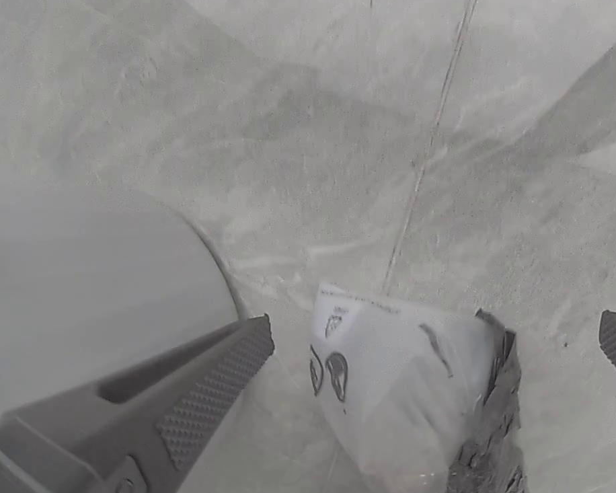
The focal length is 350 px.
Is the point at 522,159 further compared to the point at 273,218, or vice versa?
the point at 273,218

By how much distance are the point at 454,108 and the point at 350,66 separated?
6.4 centimetres

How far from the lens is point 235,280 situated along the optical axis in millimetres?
225

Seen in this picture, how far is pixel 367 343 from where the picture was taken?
0.137 meters

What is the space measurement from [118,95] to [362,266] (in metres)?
0.220

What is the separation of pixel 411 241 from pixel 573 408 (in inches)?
5.28

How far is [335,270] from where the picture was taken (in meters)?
0.197

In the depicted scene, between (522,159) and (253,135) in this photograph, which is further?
(253,135)

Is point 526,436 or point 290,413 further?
point 290,413

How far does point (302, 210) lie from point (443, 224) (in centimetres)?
7.7

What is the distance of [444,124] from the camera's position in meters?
0.161

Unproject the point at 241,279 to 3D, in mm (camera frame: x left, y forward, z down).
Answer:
(40, 222, 20)

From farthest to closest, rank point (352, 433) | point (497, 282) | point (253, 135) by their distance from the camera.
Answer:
point (253, 135) > point (497, 282) > point (352, 433)

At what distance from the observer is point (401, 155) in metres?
0.173

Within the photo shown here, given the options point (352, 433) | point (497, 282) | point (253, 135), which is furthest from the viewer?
point (253, 135)

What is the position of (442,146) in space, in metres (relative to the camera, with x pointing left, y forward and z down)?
(-0.067, 0.163, -0.049)

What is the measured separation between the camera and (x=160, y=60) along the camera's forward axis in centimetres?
23.0

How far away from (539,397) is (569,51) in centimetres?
19.3

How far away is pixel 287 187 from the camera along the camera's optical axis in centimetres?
20.1

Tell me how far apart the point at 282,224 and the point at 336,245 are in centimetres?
3.4

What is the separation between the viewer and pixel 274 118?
19.9cm

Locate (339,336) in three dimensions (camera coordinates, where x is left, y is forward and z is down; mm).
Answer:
(-12, 150, 37)

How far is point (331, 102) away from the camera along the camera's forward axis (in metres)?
0.184
